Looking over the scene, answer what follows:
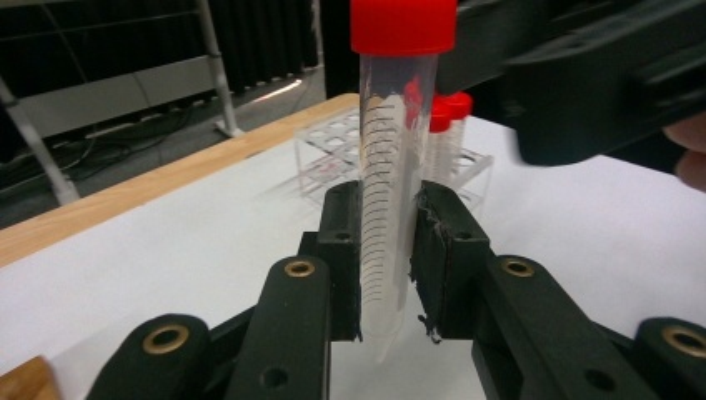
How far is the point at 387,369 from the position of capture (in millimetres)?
221

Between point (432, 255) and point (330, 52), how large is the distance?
1469 millimetres

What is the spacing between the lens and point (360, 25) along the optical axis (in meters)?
0.068

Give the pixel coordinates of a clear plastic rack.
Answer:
(333, 150)

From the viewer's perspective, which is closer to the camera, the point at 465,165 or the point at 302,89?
the point at 465,165

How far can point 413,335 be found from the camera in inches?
9.40

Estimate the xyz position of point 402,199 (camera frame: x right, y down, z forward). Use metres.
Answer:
(0.011, 0.000, 0.083)

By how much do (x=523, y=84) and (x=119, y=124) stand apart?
2.257 metres

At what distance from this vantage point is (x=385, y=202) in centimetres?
8.4

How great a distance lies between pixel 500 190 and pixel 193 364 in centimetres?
35.8

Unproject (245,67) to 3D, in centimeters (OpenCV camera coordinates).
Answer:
(-66.2, -82.0, 222.0)

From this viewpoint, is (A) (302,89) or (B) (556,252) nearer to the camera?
(B) (556,252)

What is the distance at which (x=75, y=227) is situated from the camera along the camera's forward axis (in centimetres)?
36.5

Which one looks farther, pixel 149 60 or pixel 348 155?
pixel 149 60

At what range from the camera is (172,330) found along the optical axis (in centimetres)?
6.0

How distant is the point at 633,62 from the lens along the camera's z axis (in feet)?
0.211

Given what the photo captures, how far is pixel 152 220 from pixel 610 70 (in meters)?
0.367

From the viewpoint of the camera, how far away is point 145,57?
5.765 feet
